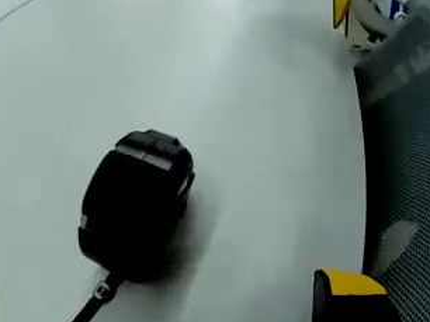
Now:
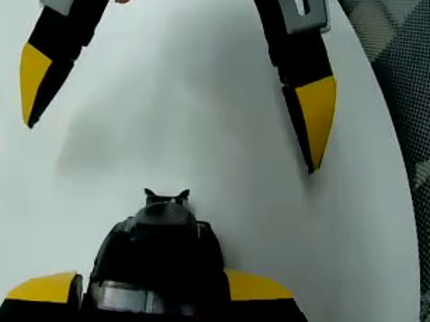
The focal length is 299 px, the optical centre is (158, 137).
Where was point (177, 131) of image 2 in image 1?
[199, 129]
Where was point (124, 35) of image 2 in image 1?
[182, 61]
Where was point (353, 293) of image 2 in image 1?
[299, 282]
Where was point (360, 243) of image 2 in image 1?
[315, 247]
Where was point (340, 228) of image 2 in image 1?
[301, 229]
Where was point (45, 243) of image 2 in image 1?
[82, 170]
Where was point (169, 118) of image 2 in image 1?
[196, 120]
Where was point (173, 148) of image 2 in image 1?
[192, 138]
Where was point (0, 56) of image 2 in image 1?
[87, 48]
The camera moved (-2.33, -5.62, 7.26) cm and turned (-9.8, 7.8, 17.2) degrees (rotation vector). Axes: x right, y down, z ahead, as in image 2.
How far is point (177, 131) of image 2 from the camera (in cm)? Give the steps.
Same point in image 1: (199, 129)
Lens distortion: small
Corrected for the turn = (199, 129) rotated by (9.8, -7.8, -17.2) degrees = (147, 72)
Disparity in y = 72 - 131 = -59 px
Pixels from centre = 72 - 137 = -65 px
Depth = (focal length · move down - pixels from centre · move ahead) / disparity = (299 · (-5.62) - (-65) · 7.26) / (-59) = (-1680.38 - (-471.9)) / (-59) = -1208.48 / (-59) = 20.5 cm
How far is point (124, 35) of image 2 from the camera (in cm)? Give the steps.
Same point in image 1: (182, 61)
Lens distortion: too large to triangulate
Estimated depth ≈ 25.9 cm
